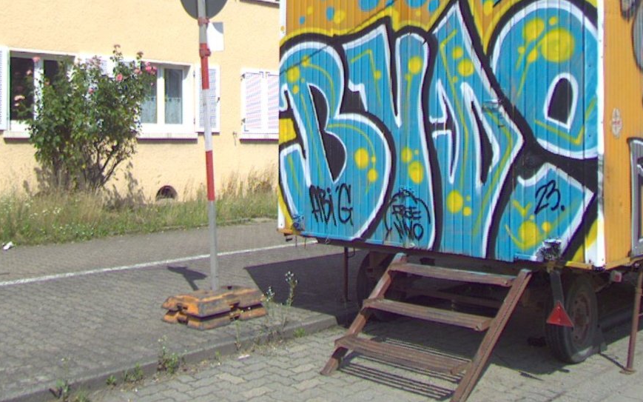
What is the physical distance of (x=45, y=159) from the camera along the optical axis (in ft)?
38.3

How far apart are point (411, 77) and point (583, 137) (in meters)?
1.18

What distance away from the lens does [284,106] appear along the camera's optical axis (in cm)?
595

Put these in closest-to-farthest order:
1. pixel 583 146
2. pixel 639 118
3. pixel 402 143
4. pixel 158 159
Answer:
pixel 583 146 → pixel 639 118 → pixel 402 143 → pixel 158 159

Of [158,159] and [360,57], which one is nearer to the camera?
[360,57]

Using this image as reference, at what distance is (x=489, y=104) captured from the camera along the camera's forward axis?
4879mm

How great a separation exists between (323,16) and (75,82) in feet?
19.8

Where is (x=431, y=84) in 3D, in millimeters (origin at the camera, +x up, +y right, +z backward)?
(751, 719, -5078)

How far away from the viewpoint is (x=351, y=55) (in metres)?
5.50

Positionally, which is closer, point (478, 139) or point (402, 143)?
point (478, 139)

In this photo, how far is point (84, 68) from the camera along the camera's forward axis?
1043cm

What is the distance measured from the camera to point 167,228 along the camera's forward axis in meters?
10.6

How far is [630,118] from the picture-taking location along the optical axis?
480 cm

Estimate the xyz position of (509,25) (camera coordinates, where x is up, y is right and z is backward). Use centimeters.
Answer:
(105, 114, -476)

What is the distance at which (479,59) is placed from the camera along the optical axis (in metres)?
4.91

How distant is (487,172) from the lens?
4959mm

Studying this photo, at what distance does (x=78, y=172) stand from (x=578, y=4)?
8.19 meters

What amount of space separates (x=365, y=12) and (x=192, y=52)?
30.5ft

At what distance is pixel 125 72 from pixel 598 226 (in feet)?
24.9

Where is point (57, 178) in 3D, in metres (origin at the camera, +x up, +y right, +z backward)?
(0.33, -4.48, -12.03)

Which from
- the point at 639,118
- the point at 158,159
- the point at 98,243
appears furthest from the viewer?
the point at 158,159

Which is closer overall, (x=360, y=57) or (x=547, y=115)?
(x=547, y=115)

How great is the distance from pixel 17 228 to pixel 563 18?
7.00 meters
